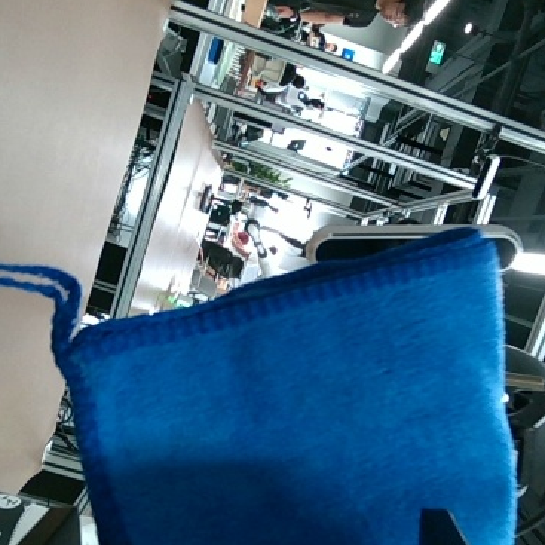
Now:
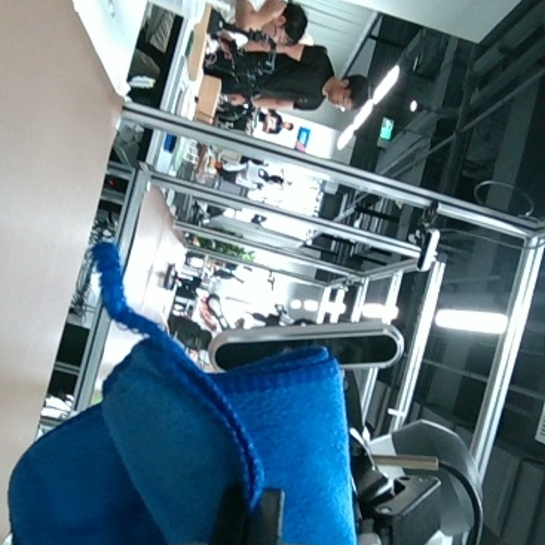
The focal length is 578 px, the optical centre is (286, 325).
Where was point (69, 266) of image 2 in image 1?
[111, 178]
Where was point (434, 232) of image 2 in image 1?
[494, 158]
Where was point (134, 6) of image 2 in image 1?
out of view
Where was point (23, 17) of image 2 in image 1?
out of view
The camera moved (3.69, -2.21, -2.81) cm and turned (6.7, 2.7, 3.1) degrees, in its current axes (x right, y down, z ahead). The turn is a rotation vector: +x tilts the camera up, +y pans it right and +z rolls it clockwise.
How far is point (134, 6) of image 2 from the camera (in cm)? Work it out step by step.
In image 1: out of view, so can't triangulate
Depth by eye ≈ 136.2 cm
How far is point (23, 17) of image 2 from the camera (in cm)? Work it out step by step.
In image 1: out of view, so can't triangulate
Depth by eye ≈ 81.2 cm
